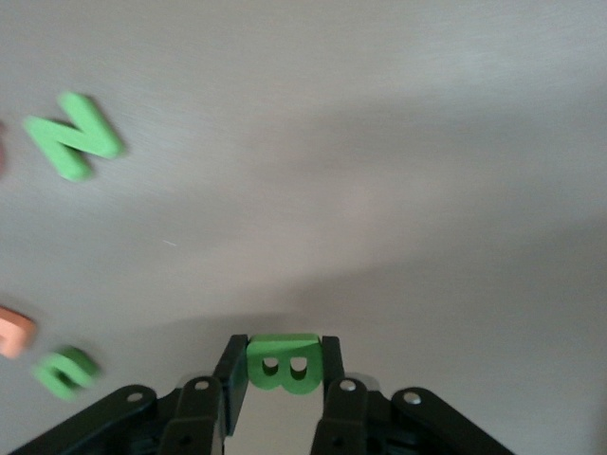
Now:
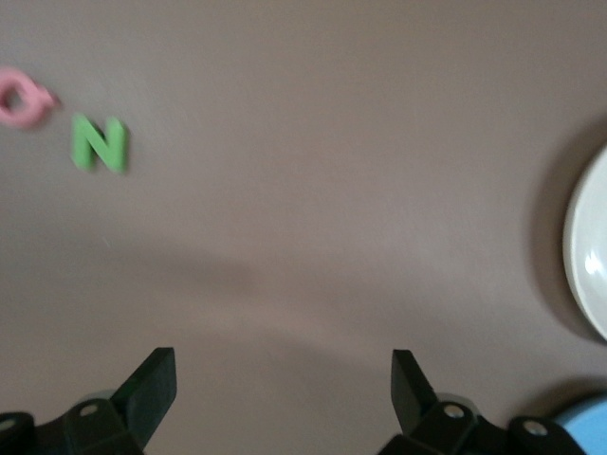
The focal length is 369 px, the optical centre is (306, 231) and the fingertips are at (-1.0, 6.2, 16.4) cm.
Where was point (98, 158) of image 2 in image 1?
[86, 153]
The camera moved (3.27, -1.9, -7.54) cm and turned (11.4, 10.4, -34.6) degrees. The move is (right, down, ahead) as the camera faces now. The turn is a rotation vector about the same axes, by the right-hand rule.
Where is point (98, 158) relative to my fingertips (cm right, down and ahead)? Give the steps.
In image 1: (86, 153)
Lens distortion: small
Corrected for the turn = (86, 153) rotated by (-11.4, -10.4, 34.6) degrees = (75, 82)
Shift in y = 82 - 158 = -76 px
Pixels from centre = 82 - 231 = -149 px
Depth = (focal length * move down - pixels from centre * move ahead) / shift = (369 * (-1.9) - (-149) * (-7.54)) / (-76) = (-701.1 - 1123.46) / (-76) = -1824.56 / (-76) = 24.0 cm
Right of the camera = (x - centre x) * depth / focal length = (98 - 306) * 24.0 / 369 = -13.5 cm
Down from the camera = (y - centre y) * depth / focal length = (158 - 231) * 24.0 / 369 = -4.7 cm
From the fingertips = (right, down, depth) - fingertips = (-13.5, -4.7, 24.0) - (-1.0, 6.2, 16.4) = (-12.5, -10.9, 7.6) cm
Between the fingers? no
